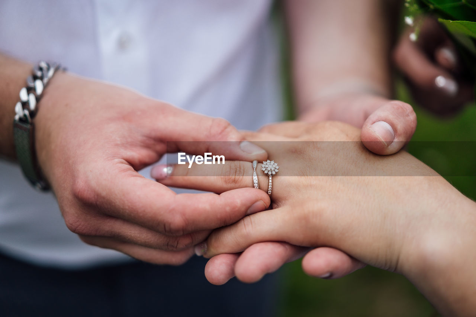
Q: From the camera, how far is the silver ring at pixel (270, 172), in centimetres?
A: Roughly 24.2 centimetres.
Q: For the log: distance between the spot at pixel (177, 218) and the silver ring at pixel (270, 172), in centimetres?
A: Roughly 6.5 centimetres.
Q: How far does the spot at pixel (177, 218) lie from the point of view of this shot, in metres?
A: Roughly 0.201 metres.
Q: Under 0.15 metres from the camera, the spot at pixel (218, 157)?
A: No.
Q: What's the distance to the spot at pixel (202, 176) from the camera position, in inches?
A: Roughly 9.4 inches.
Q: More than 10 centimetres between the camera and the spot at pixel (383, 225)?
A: Yes.
